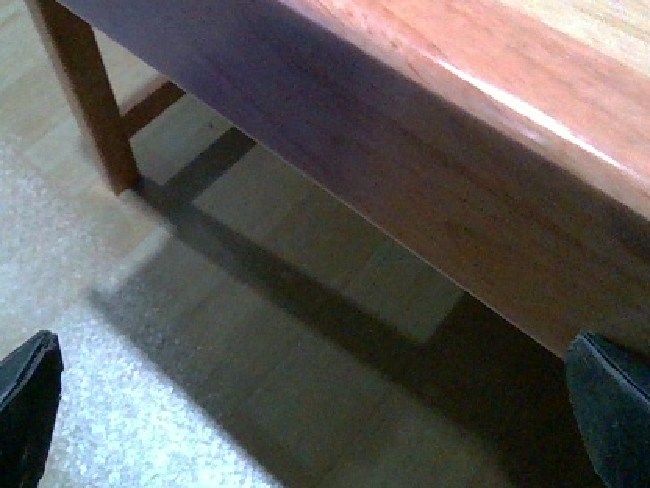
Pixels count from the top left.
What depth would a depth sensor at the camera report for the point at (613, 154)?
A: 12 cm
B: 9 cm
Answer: B
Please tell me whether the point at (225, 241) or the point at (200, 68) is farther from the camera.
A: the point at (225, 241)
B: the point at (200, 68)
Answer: A
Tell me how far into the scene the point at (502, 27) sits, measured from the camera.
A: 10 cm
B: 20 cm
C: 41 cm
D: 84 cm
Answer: A
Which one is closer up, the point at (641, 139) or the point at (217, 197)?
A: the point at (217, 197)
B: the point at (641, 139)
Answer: B
